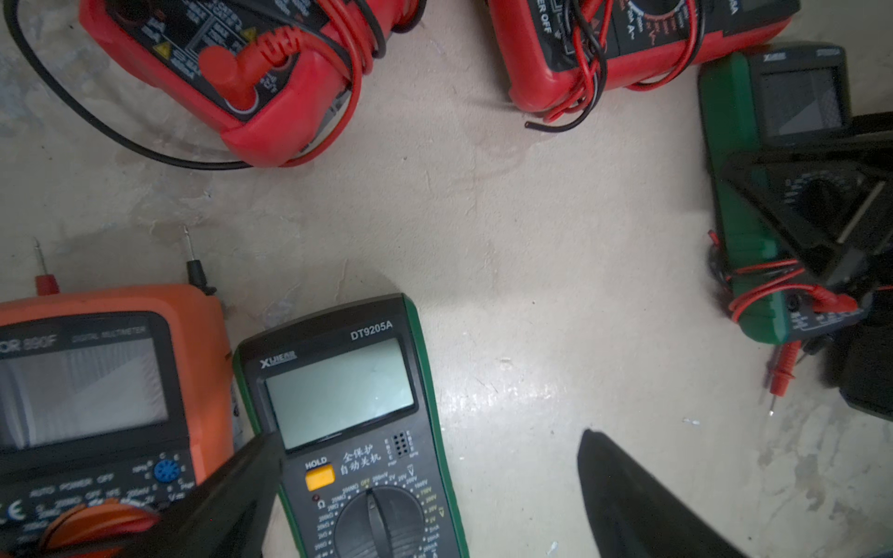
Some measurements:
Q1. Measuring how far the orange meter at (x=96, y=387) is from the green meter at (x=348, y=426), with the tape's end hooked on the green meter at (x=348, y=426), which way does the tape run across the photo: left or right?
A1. left

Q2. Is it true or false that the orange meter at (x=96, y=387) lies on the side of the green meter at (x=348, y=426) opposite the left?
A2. false

